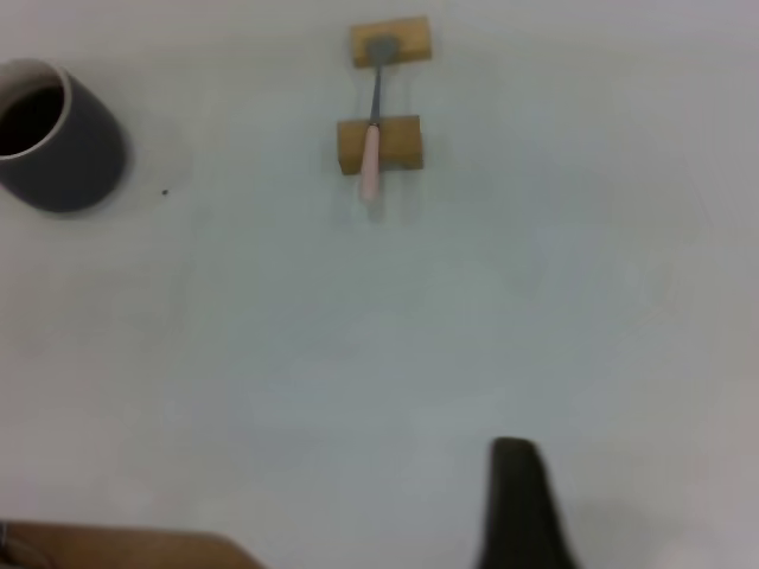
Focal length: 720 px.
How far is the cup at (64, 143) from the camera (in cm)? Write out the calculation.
Physical size: about 10.4 cm
Opposite edges: (64, 70), (64, 212)
Apparent size = 212 - 70 = 142 px
Depth = focal length * physical size / apparent size = 720 * 10.4 / 142 = 52.7 cm
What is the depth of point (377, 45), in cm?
55.6
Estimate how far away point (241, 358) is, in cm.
51.0
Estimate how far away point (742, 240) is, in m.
0.50
